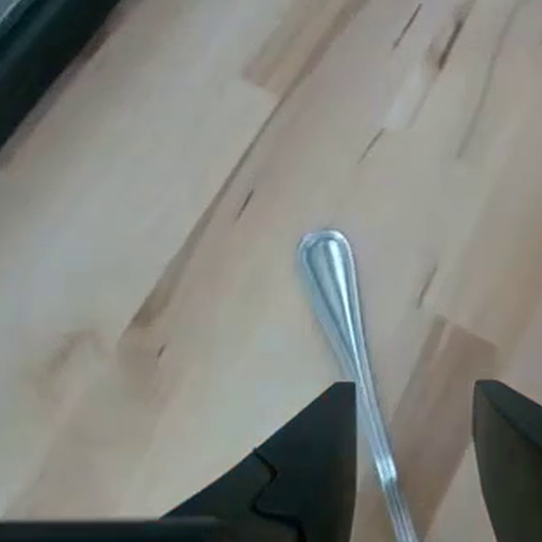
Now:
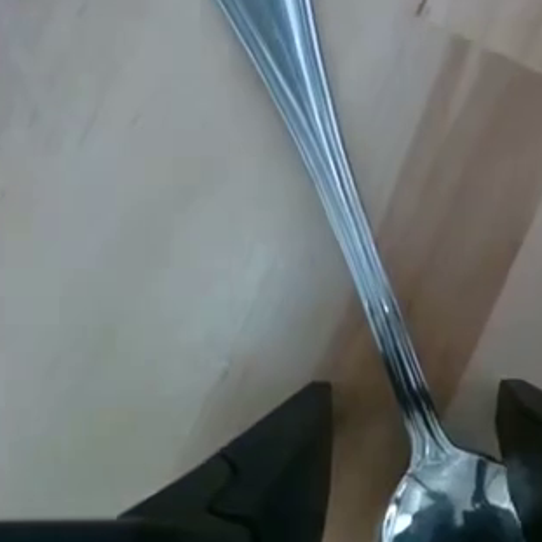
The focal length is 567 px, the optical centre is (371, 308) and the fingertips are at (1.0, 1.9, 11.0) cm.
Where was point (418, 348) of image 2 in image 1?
[407, 499]
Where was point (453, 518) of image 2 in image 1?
out of view
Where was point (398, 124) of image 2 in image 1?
[403, 364]
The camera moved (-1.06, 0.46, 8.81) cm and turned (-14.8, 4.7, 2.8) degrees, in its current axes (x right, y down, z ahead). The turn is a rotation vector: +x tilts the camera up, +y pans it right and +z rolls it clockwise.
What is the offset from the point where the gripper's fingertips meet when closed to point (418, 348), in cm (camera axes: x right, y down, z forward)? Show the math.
Same point in image 1: (407, 499)
Lens distortion: small
With the camera's turn undone = (407, 499) rotated by (14.8, -4.7, -2.8) degrees = (365, 345)
Shift in x = 365 - 418 = -53 px
Pixels from centre = 365 - 371 = -6 px
Depth = (focal length × move right - pixels from centre × move ahead) / shift = (567 × (-1.06) - (-6) × 8.81) / (-53) = (-601.02 - (-52.86)) / (-53) = -548.16 / (-53) = 10.3 cm
Right of the camera = (x - centre x) × depth / focal length = (418 - 371) × 10.3 / 567 = 0.9 cm
Down from the camera = (y - centre y) × depth / focal length = (348 - 308) × 10.3 / 567 = 0.7 cm
Offset = (right, down, depth) - fingertips = (0.9, 0.7, 10.3) - (1.0, 1.9, 11.0) = (-0.1, -1.2, -0.7) cm
Between the fingers? maybe
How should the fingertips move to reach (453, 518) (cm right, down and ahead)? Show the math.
Same point in image 1: out of view, so can't triangulate
Depth by eye ≈ 10.3 cm
Right of the camera = (x - centre x) × depth / focal length = (453 - 371) × 10.3 / 567 = 1.5 cm
Down from the camera = (y - centre y) × depth / focal length = (518 - 308) × 10.3 / 567 = 3.8 cm
Offset = (right, down, depth) - fingertips = (1.5, 3.8, 10.3) - (1.0, 1.9, 11.0) = (0.5, 1.9, -0.7) cm
Between the fingers? maybe
